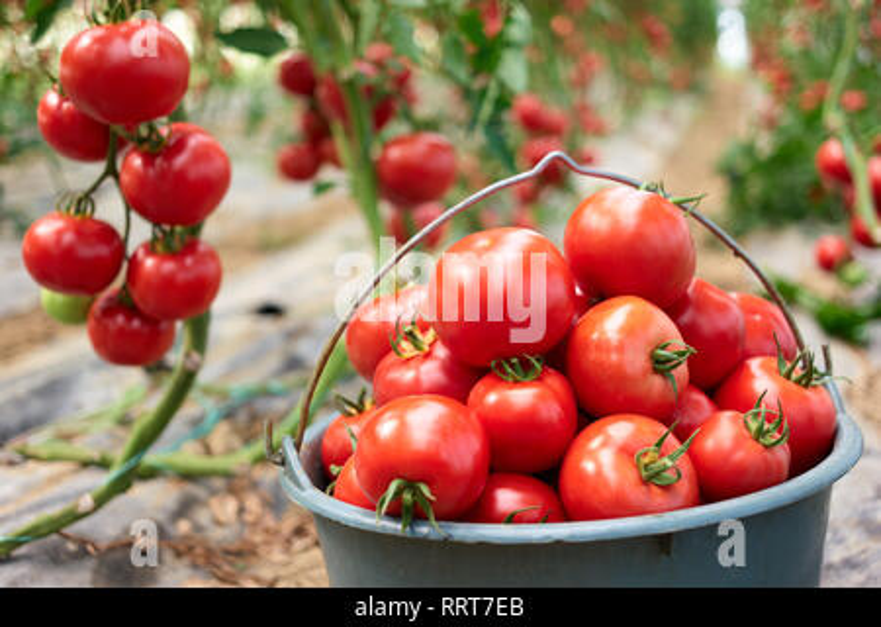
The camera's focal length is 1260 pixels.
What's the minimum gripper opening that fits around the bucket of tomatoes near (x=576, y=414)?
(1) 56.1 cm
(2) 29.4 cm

2

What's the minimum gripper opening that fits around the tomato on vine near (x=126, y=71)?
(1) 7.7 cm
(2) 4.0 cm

1

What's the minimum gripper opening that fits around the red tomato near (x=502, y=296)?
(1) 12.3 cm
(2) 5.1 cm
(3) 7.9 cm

3

